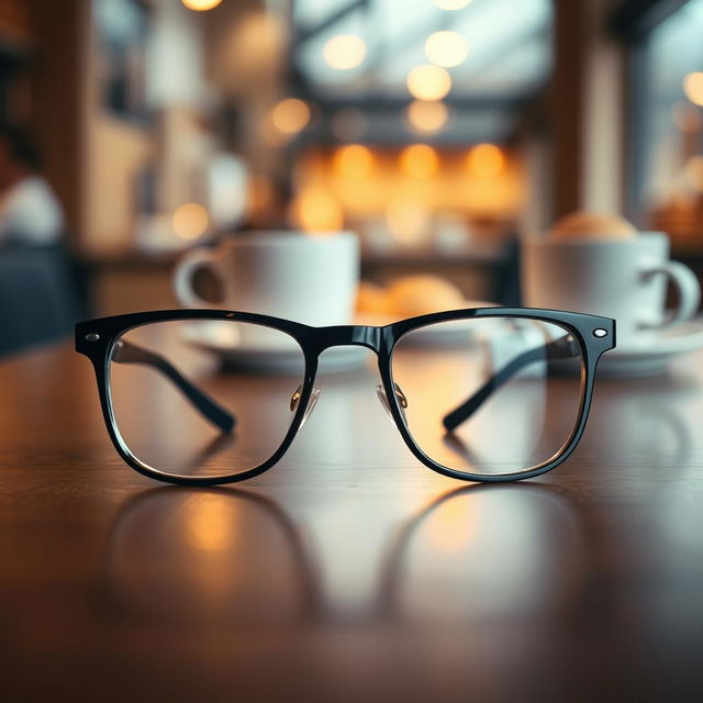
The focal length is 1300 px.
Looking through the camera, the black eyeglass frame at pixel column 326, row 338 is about 12.8 inches away.
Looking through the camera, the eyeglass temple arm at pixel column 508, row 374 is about 15.2 inches away.
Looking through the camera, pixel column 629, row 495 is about 11.9 inches away.
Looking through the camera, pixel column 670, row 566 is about 10.4 inches away.
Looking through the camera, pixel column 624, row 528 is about 11.1 inches away.
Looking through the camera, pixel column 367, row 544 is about 10.8 inches away.
